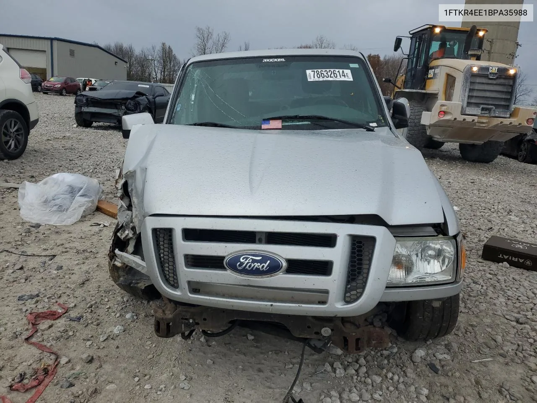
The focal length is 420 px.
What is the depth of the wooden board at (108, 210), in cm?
492.6
